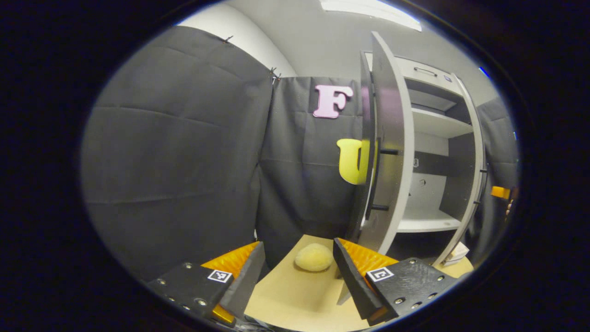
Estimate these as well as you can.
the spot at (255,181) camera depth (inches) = 41.8
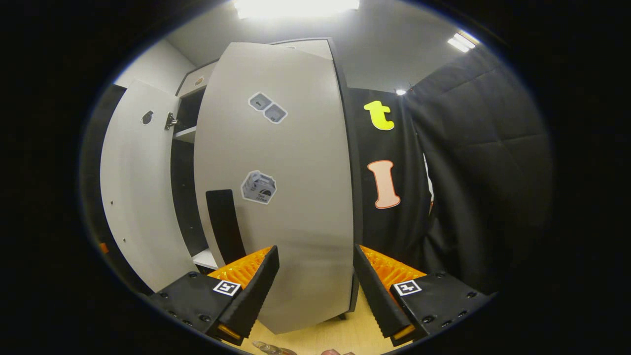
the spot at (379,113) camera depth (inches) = 36.9
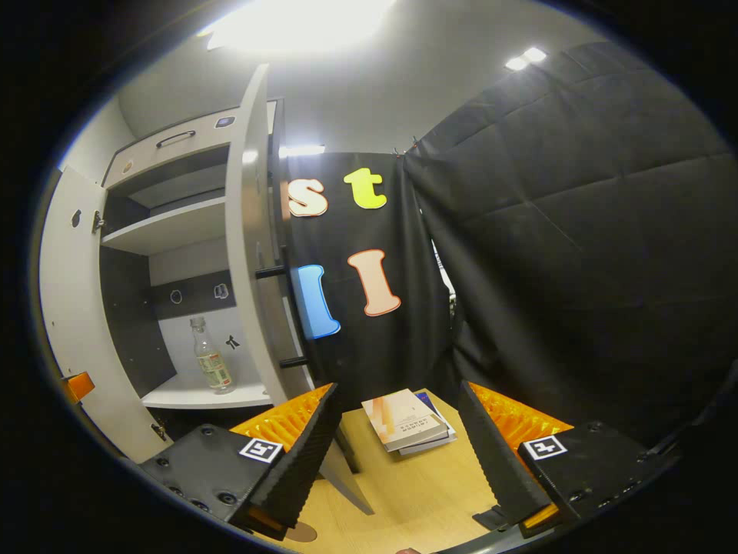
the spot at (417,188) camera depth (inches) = 45.5
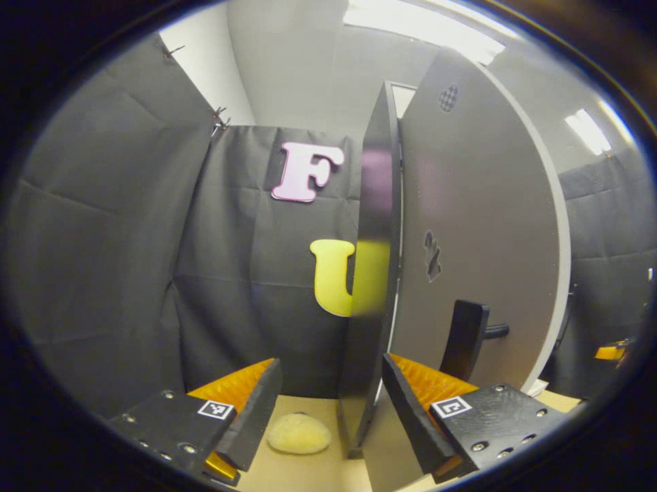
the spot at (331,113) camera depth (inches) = 90.7
